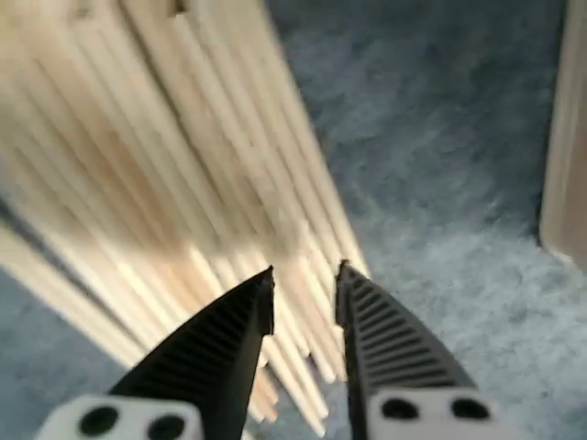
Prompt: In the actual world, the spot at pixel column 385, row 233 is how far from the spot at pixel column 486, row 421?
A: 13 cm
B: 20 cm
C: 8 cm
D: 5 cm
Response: C

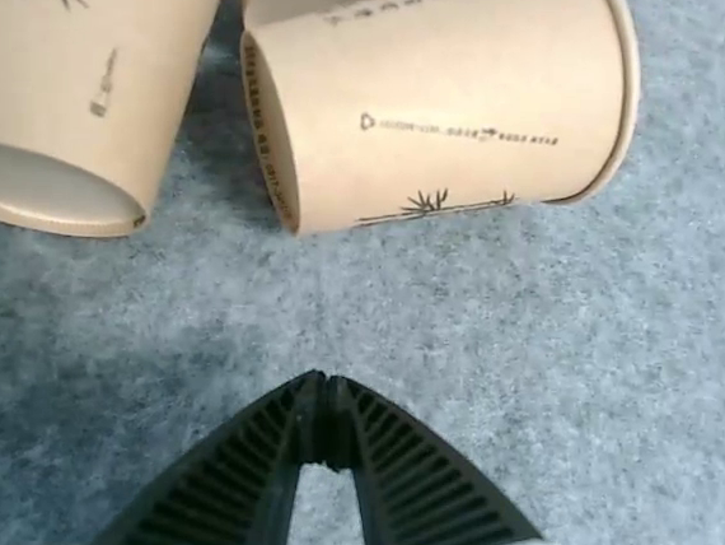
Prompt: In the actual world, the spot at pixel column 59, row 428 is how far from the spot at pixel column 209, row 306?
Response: 5 cm

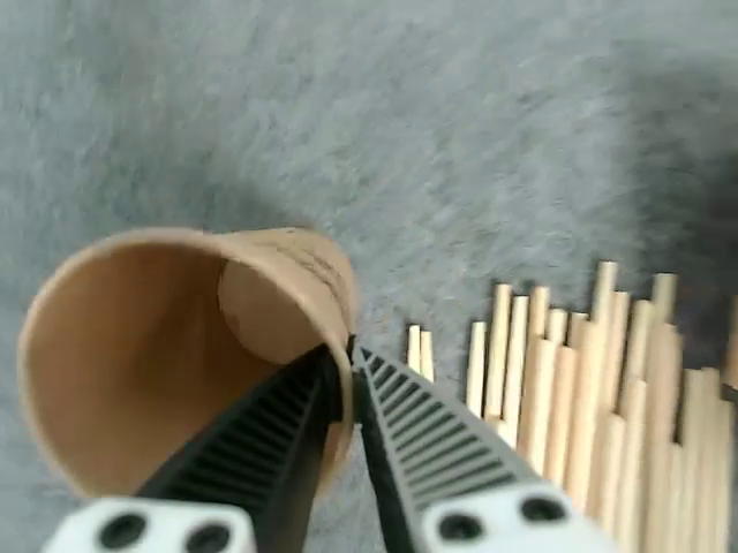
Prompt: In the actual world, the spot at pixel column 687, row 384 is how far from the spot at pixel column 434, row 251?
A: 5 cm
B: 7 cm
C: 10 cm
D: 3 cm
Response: C

